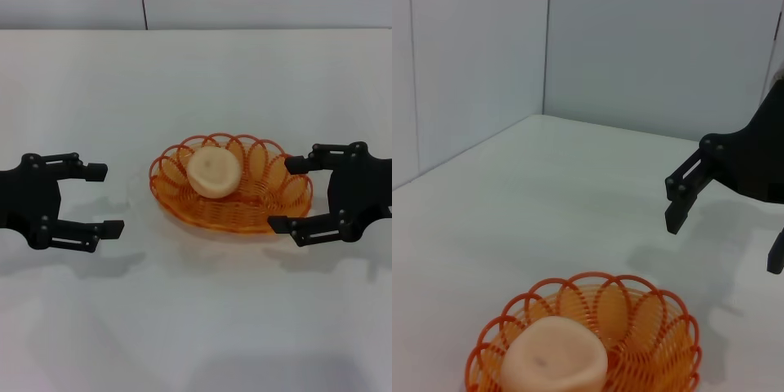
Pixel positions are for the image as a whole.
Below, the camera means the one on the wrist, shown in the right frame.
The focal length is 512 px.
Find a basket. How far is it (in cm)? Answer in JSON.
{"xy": [667, 341], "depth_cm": 37.1}
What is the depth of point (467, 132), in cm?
74.9
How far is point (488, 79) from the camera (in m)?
0.771
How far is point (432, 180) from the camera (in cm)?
65.7
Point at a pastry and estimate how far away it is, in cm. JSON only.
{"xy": [554, 359], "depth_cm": 30.1}
